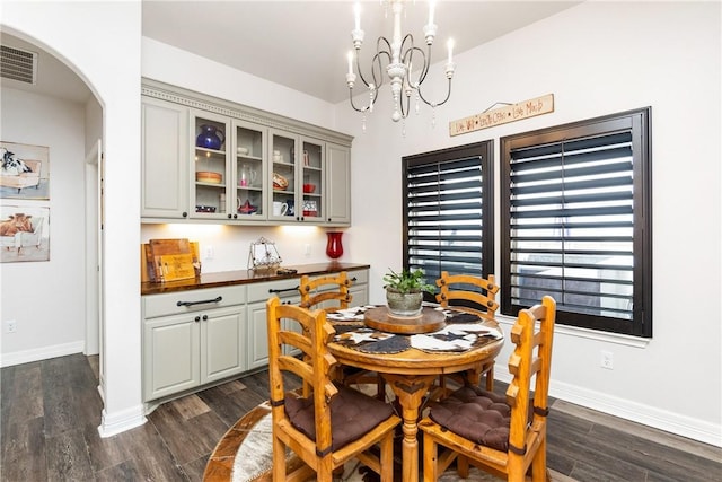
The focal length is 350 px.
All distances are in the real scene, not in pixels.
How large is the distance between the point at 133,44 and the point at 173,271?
1669 mm

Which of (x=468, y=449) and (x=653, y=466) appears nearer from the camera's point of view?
(x=468, y=449)

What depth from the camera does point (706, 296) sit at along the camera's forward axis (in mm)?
2156

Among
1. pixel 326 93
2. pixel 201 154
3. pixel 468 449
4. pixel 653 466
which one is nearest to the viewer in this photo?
pixel 468 449

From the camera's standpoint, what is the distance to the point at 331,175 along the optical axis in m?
4.08

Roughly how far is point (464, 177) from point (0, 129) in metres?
4.49

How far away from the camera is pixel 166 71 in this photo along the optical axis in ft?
10.1

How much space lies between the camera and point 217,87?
3.43 m

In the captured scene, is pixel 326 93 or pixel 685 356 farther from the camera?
pixel 326 93

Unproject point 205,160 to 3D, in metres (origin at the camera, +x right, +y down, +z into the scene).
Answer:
(-1.41, -0.73, 3.16)

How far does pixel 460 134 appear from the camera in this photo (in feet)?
10.7

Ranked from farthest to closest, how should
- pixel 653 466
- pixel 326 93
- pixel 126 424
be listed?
1. pixel 326 93
2. pixel 126 424
3. pixel 653 466

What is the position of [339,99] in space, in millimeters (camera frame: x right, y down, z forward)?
(-275, -1764, 4355)

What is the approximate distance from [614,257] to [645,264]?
0.59 ft

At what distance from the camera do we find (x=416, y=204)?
3.58 metres

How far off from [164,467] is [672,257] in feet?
10.9

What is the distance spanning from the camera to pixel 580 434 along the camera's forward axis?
2.25 meters

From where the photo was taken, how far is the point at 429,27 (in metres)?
1.66

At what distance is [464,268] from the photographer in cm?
324

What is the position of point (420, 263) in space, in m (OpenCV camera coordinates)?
(0.61, 0.23, 3.58)

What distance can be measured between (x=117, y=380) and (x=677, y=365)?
12.1ft

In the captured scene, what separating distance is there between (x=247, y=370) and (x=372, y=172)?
246cm
